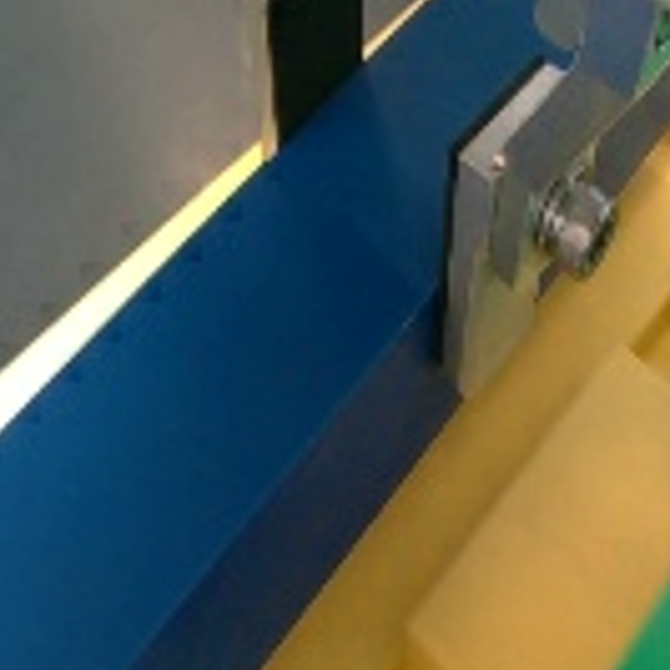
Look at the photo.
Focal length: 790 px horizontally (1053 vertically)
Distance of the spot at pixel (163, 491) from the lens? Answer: 0.111 metres
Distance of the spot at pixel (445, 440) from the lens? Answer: 0.171 metres
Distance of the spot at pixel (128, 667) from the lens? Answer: 0.099 metres
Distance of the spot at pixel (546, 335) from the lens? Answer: 0.183 metres
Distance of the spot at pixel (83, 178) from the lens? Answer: 0.291 metres
